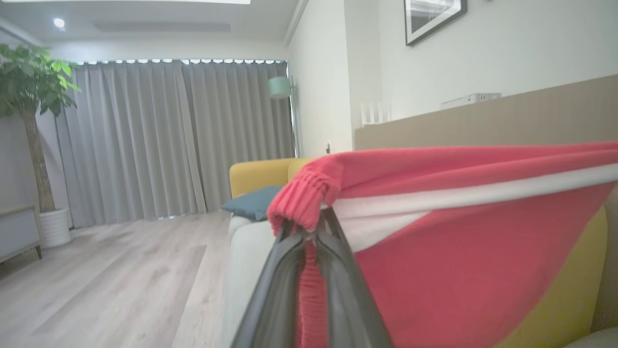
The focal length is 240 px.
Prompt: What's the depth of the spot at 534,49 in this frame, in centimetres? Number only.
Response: 83

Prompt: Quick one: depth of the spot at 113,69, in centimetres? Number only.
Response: 287

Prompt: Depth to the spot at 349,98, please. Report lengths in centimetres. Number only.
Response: 172

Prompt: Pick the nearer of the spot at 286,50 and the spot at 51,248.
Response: spot at 51,248

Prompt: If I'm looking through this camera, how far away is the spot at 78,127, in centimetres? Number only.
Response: 282

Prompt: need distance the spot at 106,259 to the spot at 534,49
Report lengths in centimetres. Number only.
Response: 294

